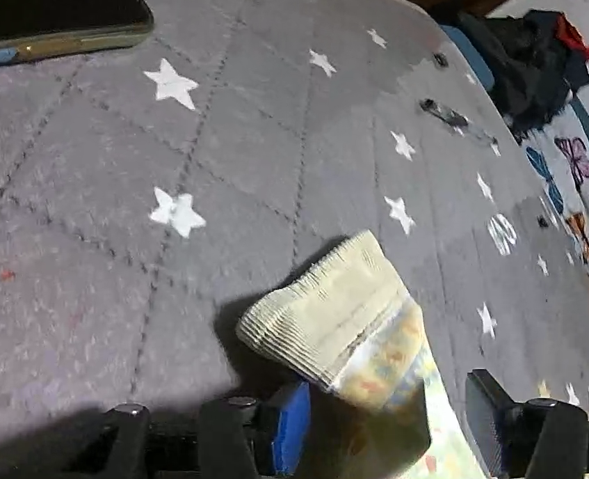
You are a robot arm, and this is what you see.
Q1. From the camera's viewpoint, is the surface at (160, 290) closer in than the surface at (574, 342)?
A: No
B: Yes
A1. B

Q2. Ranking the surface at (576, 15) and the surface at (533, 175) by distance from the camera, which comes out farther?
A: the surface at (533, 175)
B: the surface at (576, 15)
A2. B

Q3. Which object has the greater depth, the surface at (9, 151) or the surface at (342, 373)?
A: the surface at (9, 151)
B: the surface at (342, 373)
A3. B

